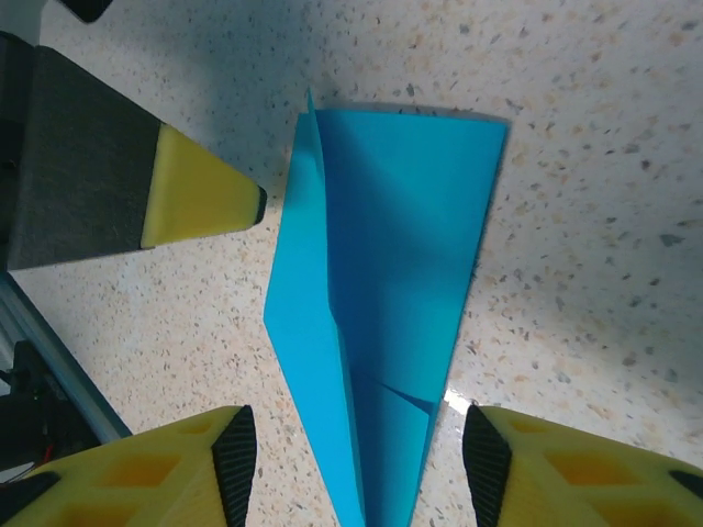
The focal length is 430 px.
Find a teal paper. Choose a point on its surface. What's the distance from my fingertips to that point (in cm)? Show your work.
Where the fingertips would meet: at (359, 427), depth ≈ 9.3 cm
Teal paper: at (389, 189), depth ≈ 16.2 cm
Ahead = object depth - fingertip depth = 16.2 - 9.3 = 6.9 cm
Right of the fingertips ≈ 1.2 cm
Down from the fingertips ≈ -6.4 cm
Total distance = √(ahead² + right² + down²) = √(6.9² + 1.2² + (-6.4)²) = 9.5 cm
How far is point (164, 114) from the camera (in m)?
0.268
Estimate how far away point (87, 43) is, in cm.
33.9
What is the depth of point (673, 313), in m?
0.112
